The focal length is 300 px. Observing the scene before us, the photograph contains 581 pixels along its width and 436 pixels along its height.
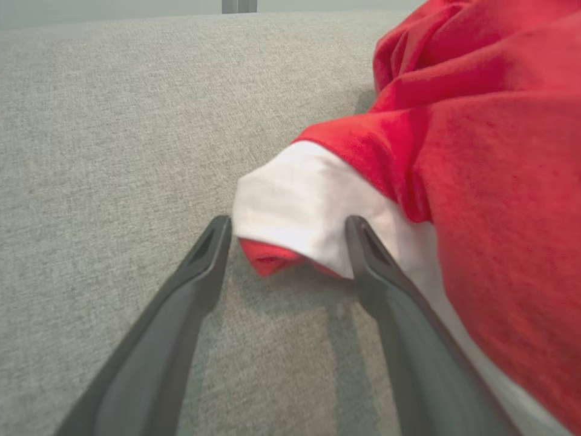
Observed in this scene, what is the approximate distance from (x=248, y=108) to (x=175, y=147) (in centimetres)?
5.4

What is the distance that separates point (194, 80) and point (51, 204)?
0.117 meters

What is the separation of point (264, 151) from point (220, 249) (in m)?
0.083

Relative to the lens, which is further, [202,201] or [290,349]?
[202,201]

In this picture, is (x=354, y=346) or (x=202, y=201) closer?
(x=354, y=346)

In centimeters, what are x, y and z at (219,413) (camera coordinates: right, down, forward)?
(-2.2, 6.1, 9.2)

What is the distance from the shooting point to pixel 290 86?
0.201 meters

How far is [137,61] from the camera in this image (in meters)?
0.195

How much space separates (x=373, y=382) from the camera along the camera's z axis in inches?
4.19

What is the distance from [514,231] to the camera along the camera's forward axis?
0.081 metres

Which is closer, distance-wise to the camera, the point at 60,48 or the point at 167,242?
the point at 167,242

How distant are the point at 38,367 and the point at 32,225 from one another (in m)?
0.056

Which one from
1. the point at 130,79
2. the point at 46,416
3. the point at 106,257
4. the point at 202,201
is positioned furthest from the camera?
the point at 130,79

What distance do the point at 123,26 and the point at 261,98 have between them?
6.24 inches

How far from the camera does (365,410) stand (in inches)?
3.99

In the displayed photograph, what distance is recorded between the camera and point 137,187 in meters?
0.131

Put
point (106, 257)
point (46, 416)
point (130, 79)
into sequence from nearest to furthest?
point (46, 416)
point (106, 257)
point (130, 79)

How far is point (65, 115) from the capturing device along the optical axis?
0.151 meters

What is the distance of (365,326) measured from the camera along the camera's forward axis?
11.6cm

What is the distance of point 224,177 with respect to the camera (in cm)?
14.3

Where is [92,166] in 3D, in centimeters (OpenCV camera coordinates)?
(-9.4, -2.4, 13.3)

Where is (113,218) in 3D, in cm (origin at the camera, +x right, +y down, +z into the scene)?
(-7.4, 0.0, 12.0)

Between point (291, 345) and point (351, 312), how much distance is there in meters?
0.028
